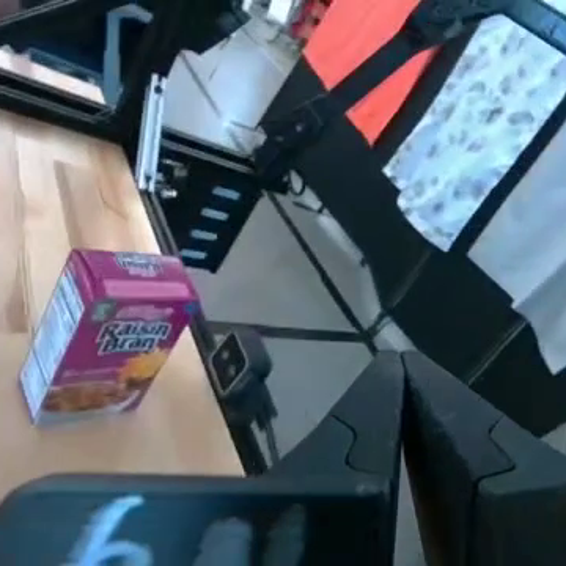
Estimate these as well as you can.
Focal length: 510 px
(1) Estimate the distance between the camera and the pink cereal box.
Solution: 30.3 cm from the camera.
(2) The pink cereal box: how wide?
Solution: Looks like 8.0 cm.
